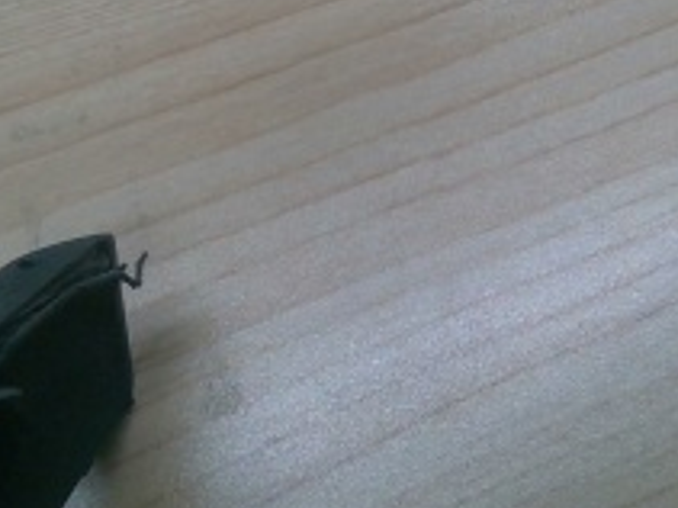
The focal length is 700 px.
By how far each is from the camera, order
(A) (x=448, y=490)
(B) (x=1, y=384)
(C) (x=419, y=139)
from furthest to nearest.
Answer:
(C) (x=419, y=139) → (A) (x=448, y=490) → (B) (x=1, y=384)

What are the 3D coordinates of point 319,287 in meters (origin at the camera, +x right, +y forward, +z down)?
(-0.003, 0.108, 0.005)

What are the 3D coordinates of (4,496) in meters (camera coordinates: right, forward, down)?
(-0.030, 0.067, 0.022)

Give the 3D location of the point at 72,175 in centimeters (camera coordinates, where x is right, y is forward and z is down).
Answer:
(-4.4, 11.8, -1.3)

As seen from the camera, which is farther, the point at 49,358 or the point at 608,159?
the point at 608,159

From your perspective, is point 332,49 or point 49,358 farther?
point 332,49

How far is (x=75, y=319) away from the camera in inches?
3.04

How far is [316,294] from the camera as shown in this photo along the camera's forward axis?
108 mm

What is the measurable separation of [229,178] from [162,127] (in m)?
0.02

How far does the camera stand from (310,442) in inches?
3.92

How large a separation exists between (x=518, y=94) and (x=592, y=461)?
0.06 meters

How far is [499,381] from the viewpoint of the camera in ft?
0.33

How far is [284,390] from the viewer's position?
10.3 centimetres

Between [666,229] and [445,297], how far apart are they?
0.124 feet

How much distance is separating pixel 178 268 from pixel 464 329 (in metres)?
0.04

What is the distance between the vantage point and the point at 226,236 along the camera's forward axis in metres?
0.11

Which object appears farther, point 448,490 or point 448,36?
point 448,36

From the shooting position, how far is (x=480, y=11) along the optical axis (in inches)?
4.96

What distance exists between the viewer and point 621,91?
11.8 centimetres

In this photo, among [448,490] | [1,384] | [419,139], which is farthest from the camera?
[419,139]

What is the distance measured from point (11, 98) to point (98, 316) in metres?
0.06

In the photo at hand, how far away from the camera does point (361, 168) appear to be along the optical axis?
0.377ft
